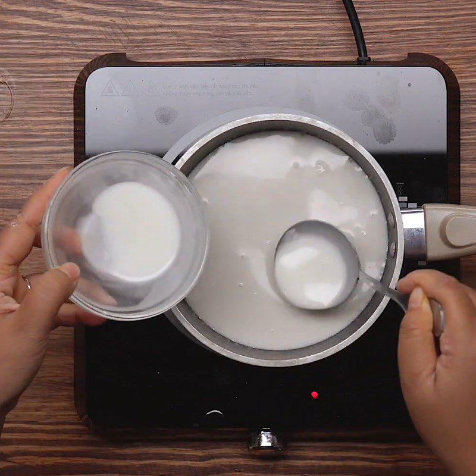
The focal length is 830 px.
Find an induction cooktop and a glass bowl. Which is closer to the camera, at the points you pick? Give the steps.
Induction cooktop: pixel (187, 369), depth ≈ 62.9 cm
Glass bowl: pixel (127, 234), depth ≈ 56.4 cm
Depths: 56.4 < 62.9
Closer to the camera: glass bowl
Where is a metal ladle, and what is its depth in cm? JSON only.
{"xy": [350, 273], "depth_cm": 59.7}
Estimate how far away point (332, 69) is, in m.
0.63
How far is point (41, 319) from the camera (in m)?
0.54
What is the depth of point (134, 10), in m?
0.65
